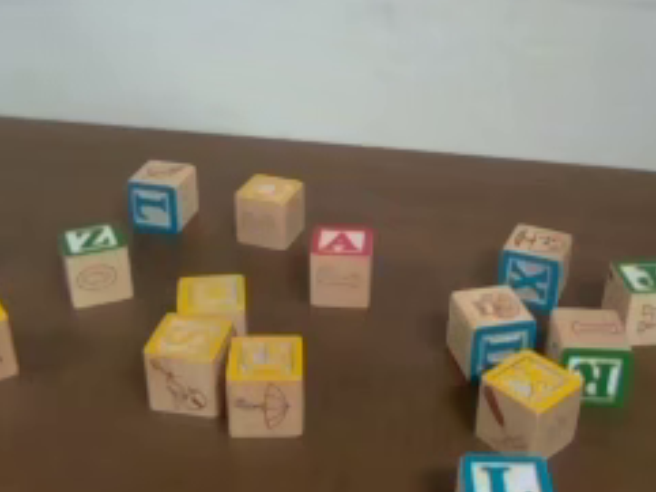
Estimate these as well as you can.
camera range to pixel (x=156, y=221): 51.9 cm
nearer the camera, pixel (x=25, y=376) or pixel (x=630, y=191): pixel (x=25, y=376)
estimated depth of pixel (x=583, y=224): 53.9 cm
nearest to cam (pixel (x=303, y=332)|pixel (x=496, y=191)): pixel (x=303, y=332)
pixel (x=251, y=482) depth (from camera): 34.5 cm
